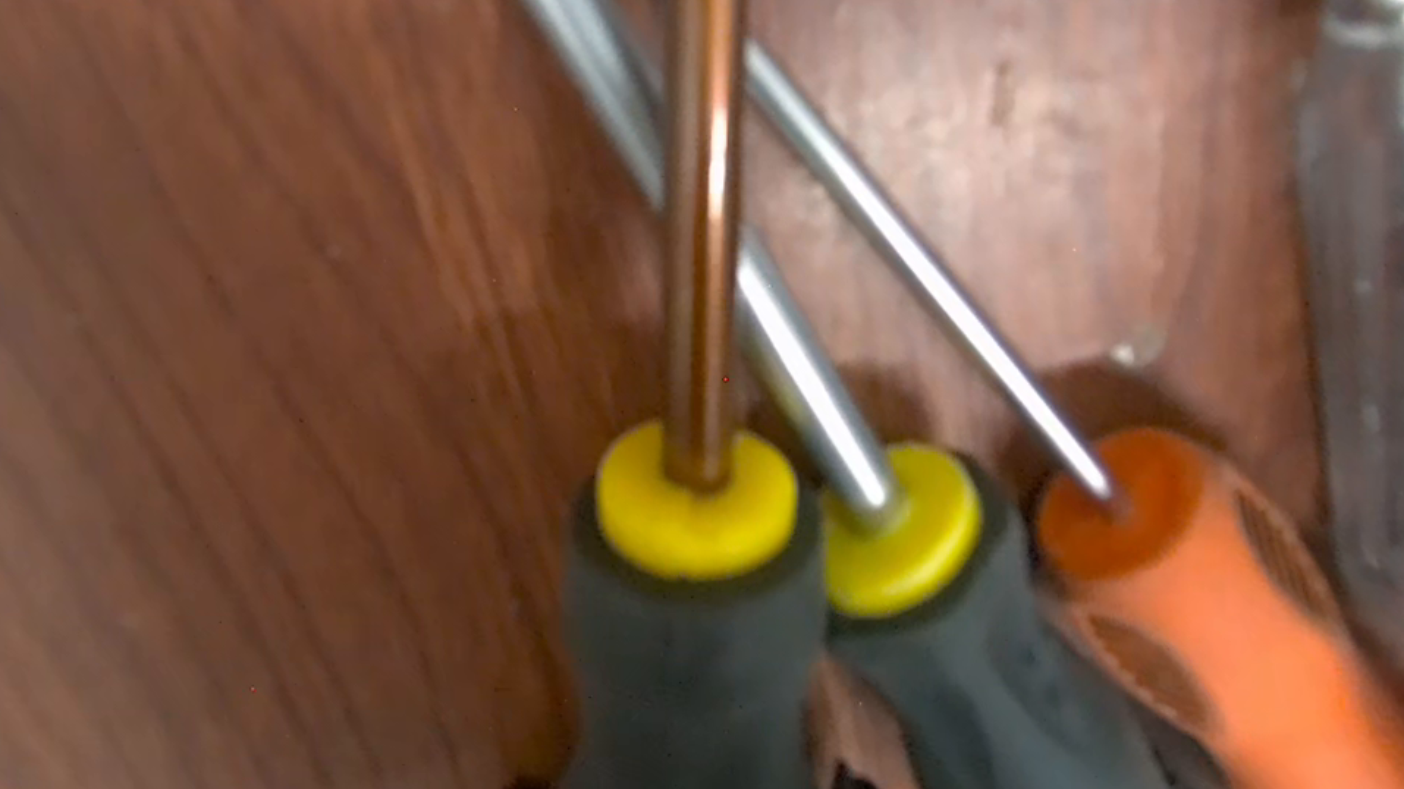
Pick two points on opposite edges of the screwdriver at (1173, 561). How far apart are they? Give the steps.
Physical span ≈ 1.7 cm
Edge pixels: (1084, 630), (1257, 497)
Span in pixels = sqrt((1257 - 1084)^2 + (630 - 497)^2) = 218 px
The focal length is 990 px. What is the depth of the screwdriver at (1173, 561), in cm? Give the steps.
Distance from the camera = focal length * physical span / span in pixels = 990 * 1.7 / 218 = 7.7 cm
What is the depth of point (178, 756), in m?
0.083
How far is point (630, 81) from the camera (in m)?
0.063
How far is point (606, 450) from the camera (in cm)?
7.7
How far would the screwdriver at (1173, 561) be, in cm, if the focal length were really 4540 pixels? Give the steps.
Distance from the camera = focal length * physical span / span in pixels = 4540 * 1.7 / 218 = 35.4 cm
